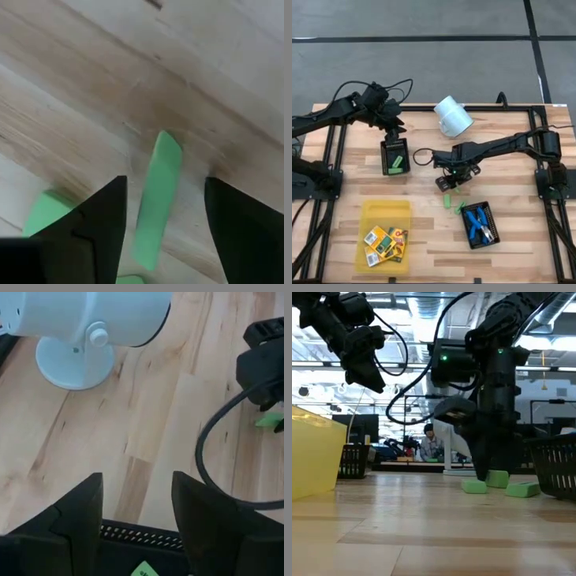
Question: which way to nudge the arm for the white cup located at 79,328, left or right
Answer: left

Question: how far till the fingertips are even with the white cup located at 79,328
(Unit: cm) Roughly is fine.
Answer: 14 cm

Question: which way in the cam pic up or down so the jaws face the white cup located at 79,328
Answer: up

